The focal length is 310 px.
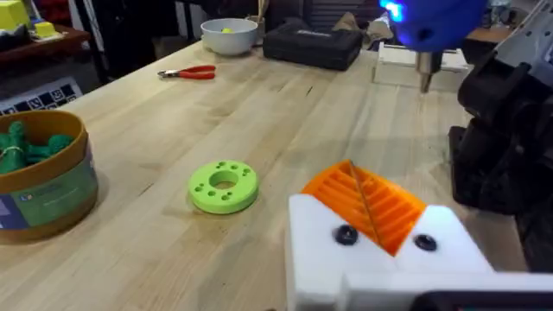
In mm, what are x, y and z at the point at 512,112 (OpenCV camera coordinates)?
(266, -51, 350)

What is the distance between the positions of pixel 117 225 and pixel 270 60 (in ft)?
1.97

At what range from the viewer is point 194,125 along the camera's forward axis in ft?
1.83

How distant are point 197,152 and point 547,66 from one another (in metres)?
0.45

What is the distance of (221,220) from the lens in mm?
378

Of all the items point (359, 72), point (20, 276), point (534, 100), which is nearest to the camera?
point (20, 276)

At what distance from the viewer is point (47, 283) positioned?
309mm

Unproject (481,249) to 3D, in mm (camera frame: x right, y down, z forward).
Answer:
(234, 102, 354)

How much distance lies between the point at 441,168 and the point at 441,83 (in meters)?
0.31

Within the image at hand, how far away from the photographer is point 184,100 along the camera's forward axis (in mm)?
638

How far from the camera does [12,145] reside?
0.34 meters

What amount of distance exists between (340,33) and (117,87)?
569 millimetres

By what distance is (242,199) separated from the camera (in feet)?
1.25

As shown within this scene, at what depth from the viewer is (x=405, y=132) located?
55.1 centimetres

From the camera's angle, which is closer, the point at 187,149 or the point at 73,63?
the point at 187,149

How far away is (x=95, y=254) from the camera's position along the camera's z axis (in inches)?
13.27

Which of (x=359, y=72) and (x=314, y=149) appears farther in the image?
(x=359, y=72)

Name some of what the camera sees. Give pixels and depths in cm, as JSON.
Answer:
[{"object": "bucket", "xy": [41, 187], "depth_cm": 31.4}]
